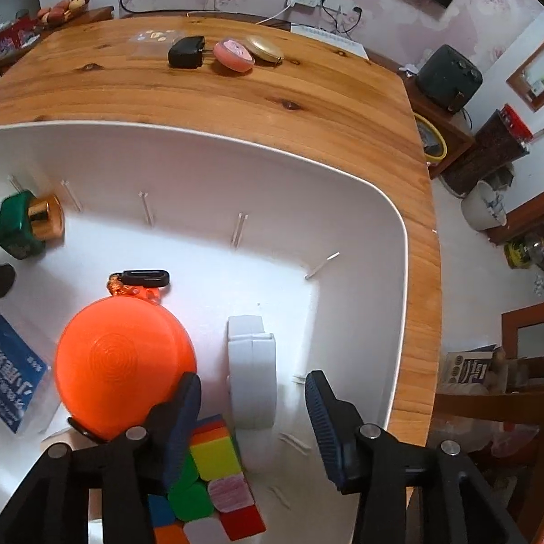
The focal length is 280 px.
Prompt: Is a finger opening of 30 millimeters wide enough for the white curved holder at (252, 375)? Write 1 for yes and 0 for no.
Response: 1

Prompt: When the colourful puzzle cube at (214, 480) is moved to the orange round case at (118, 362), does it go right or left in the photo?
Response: left

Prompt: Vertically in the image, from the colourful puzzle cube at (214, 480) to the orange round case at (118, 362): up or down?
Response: up

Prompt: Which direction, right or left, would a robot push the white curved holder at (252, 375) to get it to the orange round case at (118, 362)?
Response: left

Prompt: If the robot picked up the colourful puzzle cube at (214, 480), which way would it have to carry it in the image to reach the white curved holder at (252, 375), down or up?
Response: up

